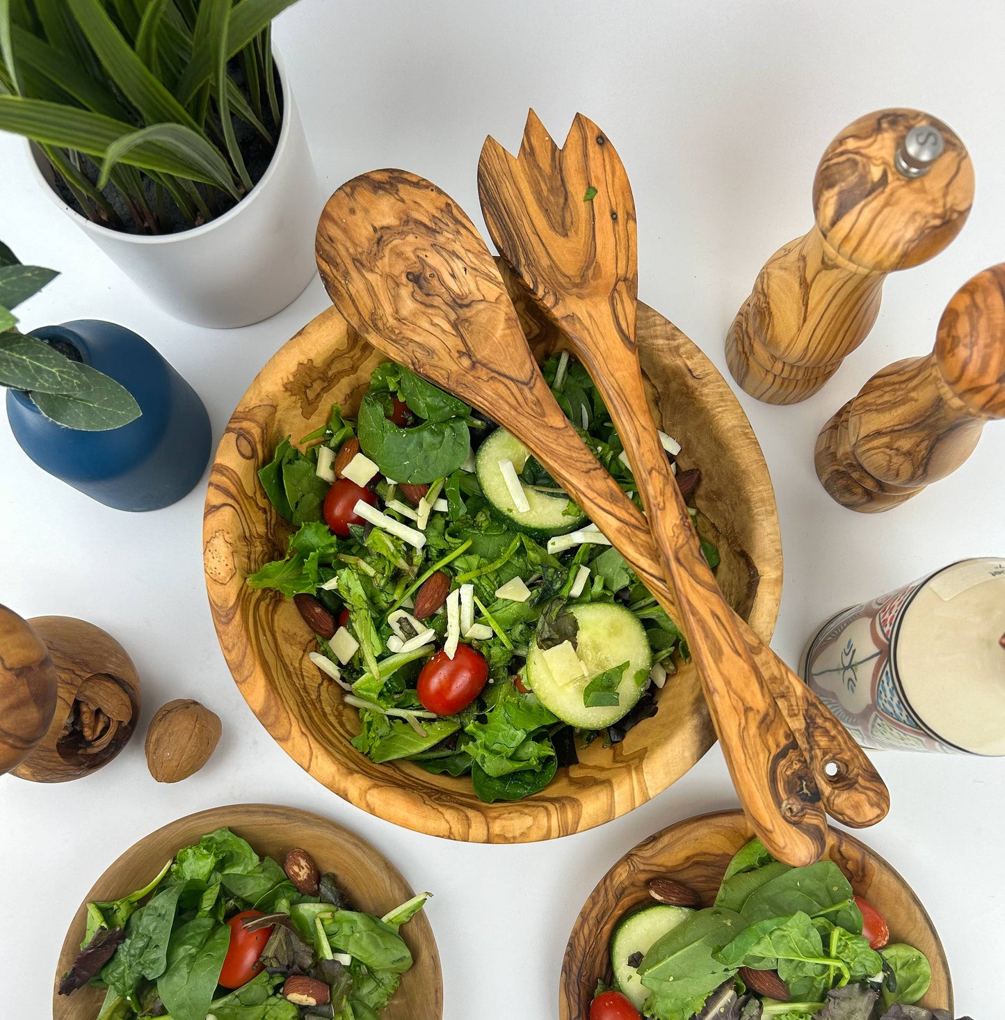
How wide is the cucumber slice located at (597, 657) where the fingers would close on it?
A. 0.047 m
B. 0.283 m
C. 0.085 m
D. 0.155 m

A.

I'm about to grab the olive wood salad bowl located at (321, 706). How wide is it?
A. 0.223 m
B. 0.131 m

A.

Work out how far the wooden pepper grinder located at (850, 250) is from the camera's viewpoint.
A. 0.279 m
B. 0.474 m
C. 0.805 m
D. 0.165 m

B.

width of the white plant pot?
A. 0.062 m
B. 0.109 m
C. 0.195 m

B.

What is the longest dimension of the cherry tomato located at (243, 951)?
A. 0.016 m
B. 0.034 m

B.

